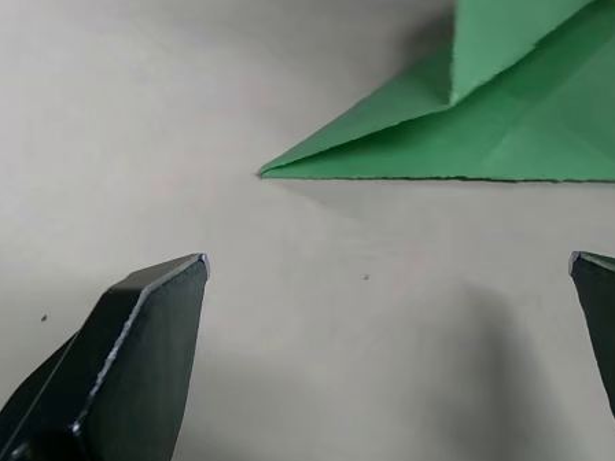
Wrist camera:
farther from camera: pixel (x=122, y=52) or pixel (x=133, y=358)? Answer in a sentence. -> As for pixel (x=122, y=52) and pixel (x=133, y=358), the farther away is pixel (x=122, y=52).
Please report the distance between the lens and the paper at (x=527, y=102). A rough figure will do. Answer in a sentence. -> From where the picture was taken, the paper at (x=527, y=102) is about 160 mm away.
how far is it the paper at (x=527, y=102) to pixel (x=164, y=110)
A rough figure will do. Answer in a sentence. -> The direct distance between the paper at (x=527, y=102) and pixel (x=164, y=110) works out to 109 mm.
Please tell me the depth of pixel (x=268, y=449) as seen from the camera. A rough figure will do. Answer in a sentence. -> In camera coordinates, pixel (x=268, y=449) has a depth of 106 mm.
